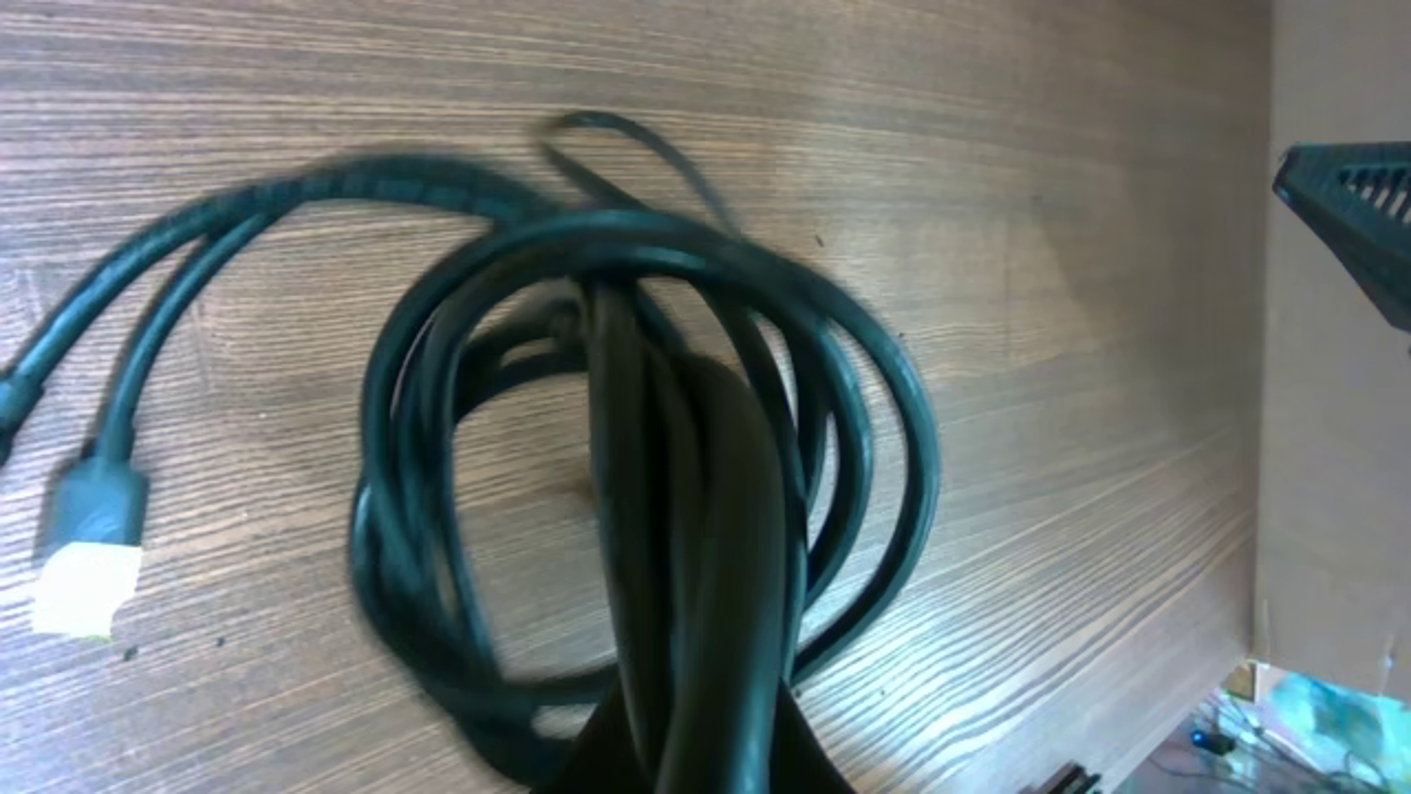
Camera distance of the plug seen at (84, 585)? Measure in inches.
Approximately 8.3 inches
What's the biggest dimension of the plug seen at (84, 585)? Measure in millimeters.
Approximately 52 millimeters
